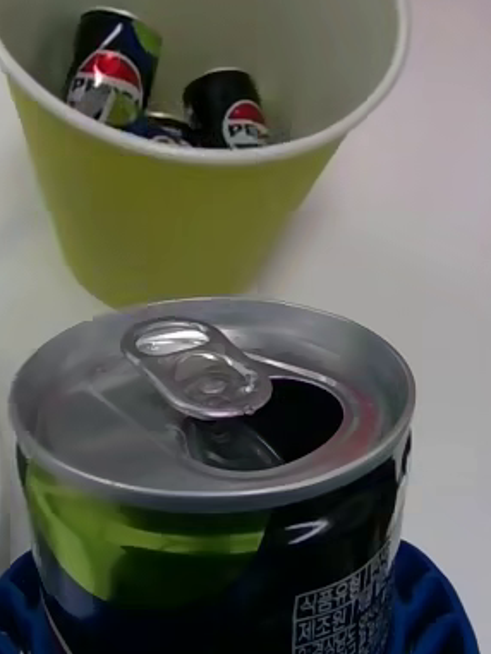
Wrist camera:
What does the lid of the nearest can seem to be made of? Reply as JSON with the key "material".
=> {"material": "metal"}
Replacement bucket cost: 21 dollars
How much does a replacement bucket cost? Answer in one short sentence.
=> A replacement bucket costs 21 dollars.
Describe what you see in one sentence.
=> An opened drink can with a silver top is in the foreground, with a yellow-green bucket holding dark Pepsi cans behind it on a pale surface.
Please verify whether the lens is less than 0.3 metres from pixel <460, 395>. Answer yes or no.
=> no
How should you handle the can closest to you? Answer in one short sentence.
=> Keep it upright and grip it gently, since it is open and could spill any liquid left inside.
